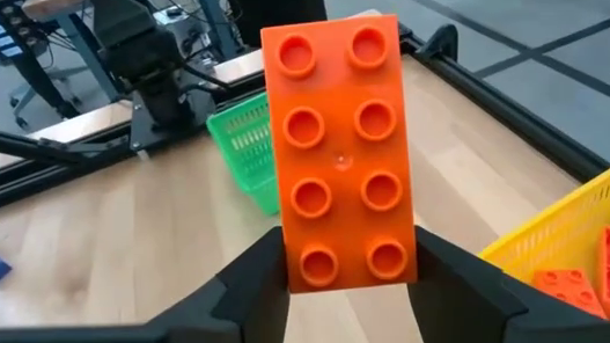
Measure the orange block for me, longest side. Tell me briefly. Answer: Somewhere around 65 millimeters.
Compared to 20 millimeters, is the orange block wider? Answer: yes
